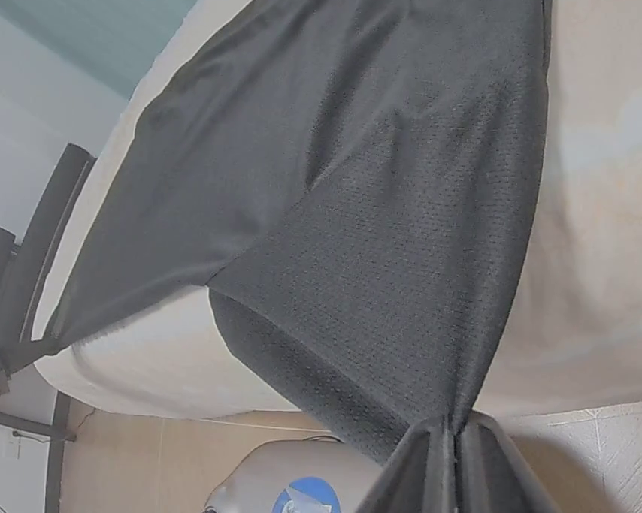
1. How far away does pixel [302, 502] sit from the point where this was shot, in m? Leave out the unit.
0.344
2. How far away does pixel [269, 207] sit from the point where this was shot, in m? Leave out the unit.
0.220
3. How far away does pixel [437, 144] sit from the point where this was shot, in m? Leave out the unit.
0.123
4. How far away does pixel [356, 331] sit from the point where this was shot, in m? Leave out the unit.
0.126
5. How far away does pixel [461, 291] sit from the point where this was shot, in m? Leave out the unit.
0.103
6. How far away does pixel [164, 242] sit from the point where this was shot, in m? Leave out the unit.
0.315
